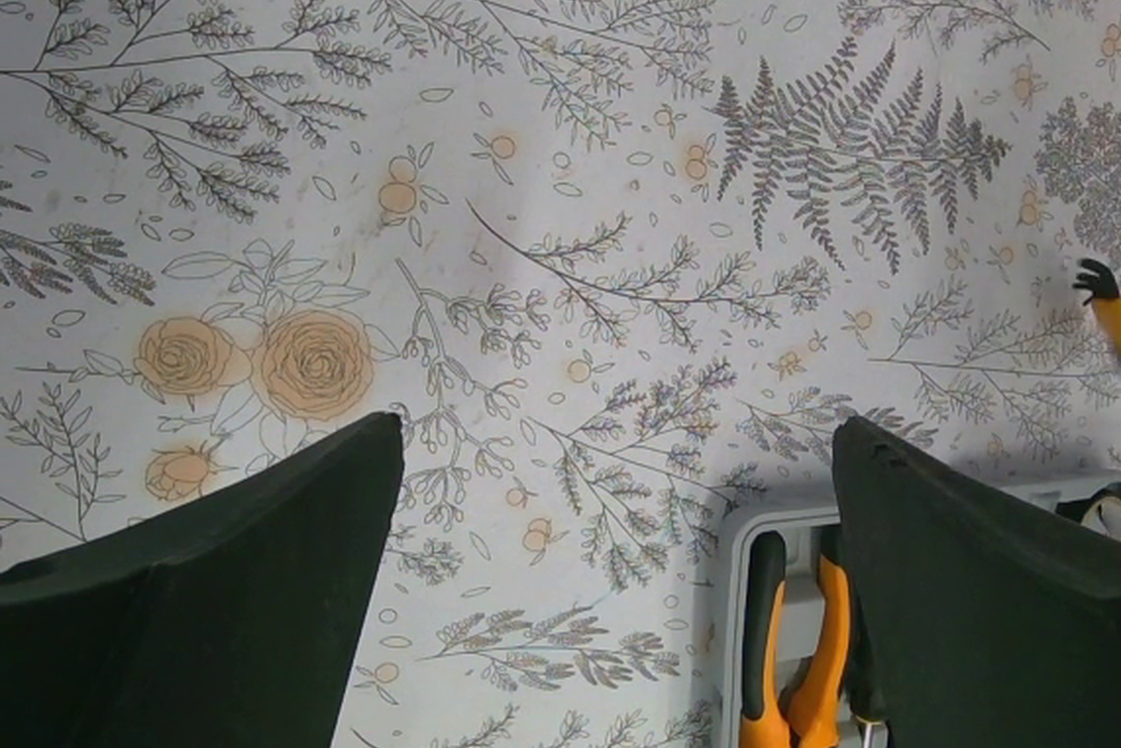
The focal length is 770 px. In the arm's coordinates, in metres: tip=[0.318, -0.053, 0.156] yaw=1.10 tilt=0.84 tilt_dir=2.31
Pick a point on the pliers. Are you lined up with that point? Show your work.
Pliers: pixel (778, 743)
Spot straight below the gripper: (476, 343)
Offset right in the picture: about 0.121 m
Offset up in the picture: about -0.175 m
Picture right, in the arm's axes = (cos(yaw), sin(yaw)) = (cos(1.10), sin(1.10)) = (0.454, 0.891)
Picture up, in the arm's axes = (-sin(yaw), cos(yaw)) = (-0.891, 0.454)
Move = offset right * picture right + offset up * picture up = 0.121 * (0.454, 0.891) + (-0.175) * (-0.891, 0.454) = (0.211, 0.028) m
New position = tip + move = (0.318, -0.053) + (0.211, 0.028) = (0.529, -0.025) m
Distance to move = sqrt(0.211^2 + 0.028^2) = 0.213 m
Lined up (within 0.02 m)? 0.213 >= 0.02, so no
